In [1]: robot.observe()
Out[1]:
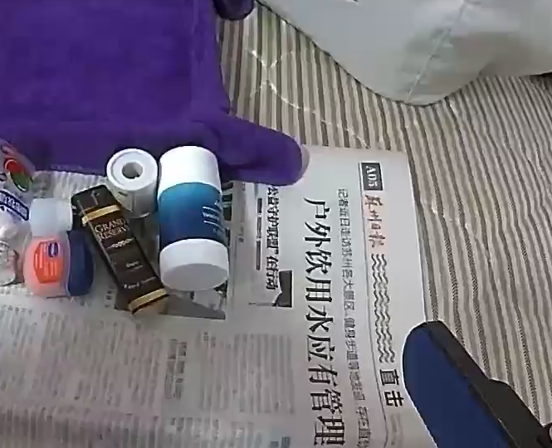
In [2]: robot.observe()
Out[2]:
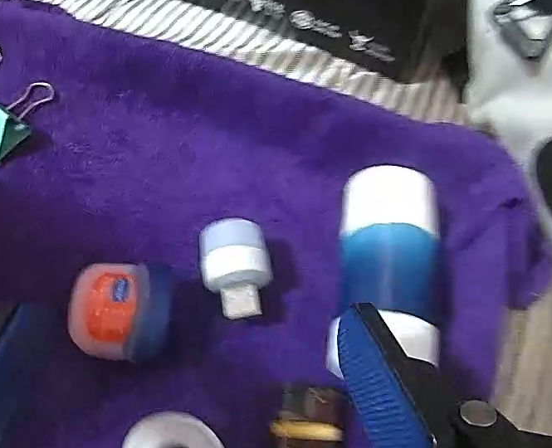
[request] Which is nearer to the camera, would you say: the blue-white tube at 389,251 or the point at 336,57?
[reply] The blue-white tube at 389,251.
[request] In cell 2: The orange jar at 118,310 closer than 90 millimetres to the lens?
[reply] No.
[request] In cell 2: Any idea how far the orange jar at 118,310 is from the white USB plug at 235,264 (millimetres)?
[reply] Approximately 42 millimetres.
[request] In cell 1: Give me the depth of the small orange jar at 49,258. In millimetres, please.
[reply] Approximately 248 millimetres.
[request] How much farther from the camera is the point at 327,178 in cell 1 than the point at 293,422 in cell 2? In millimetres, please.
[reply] 162 millimetres.
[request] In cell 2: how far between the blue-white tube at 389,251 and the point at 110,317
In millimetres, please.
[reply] Approximately 96 millimetres.
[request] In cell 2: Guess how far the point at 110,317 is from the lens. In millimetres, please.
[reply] Approximately 161 millimetres.
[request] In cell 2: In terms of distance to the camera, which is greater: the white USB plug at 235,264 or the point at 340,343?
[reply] The white USB plug at 235,264.
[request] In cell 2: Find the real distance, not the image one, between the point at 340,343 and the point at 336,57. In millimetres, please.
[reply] Approximately 206 millimetres.
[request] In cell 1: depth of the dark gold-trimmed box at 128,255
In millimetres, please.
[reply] Approximately 264 millimetres.
